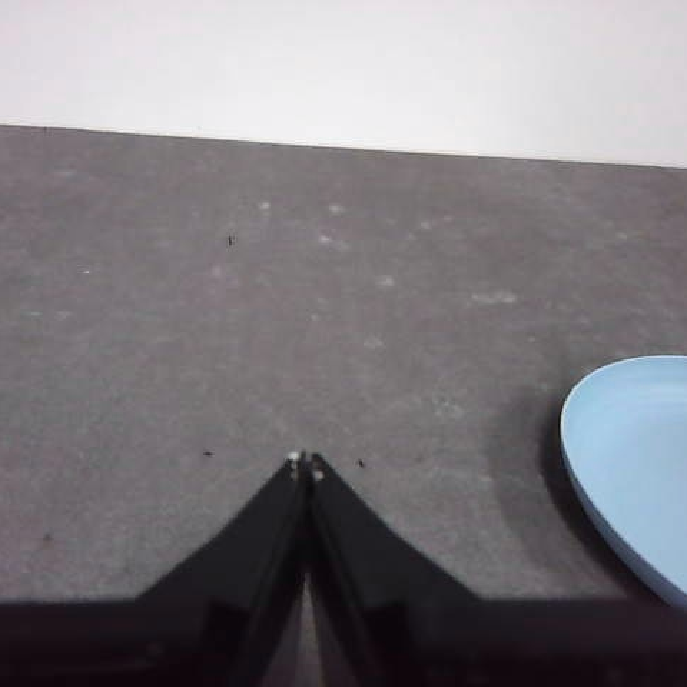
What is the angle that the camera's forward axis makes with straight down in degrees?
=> 58
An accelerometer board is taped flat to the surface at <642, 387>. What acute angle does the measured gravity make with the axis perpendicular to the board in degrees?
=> 50
